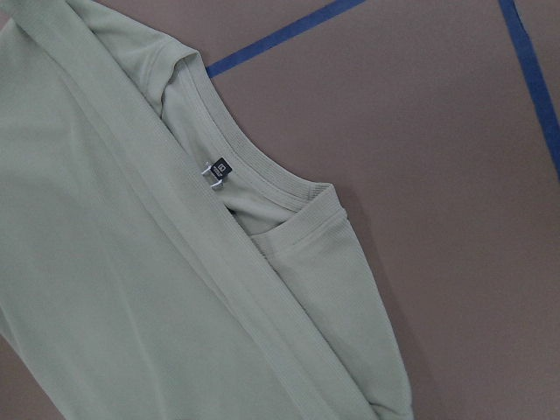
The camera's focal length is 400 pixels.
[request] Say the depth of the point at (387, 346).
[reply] About 29.1 cm.
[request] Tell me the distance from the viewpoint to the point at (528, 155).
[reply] About 25.8 cm.
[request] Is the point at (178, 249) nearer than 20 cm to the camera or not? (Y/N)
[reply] N.
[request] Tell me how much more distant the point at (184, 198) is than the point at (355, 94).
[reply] About 4.6 cm.
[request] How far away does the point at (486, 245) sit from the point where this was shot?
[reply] About 27.0 cm.
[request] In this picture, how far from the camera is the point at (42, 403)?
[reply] About 42.5 cm.
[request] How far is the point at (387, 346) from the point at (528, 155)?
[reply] About 15.9 cm.
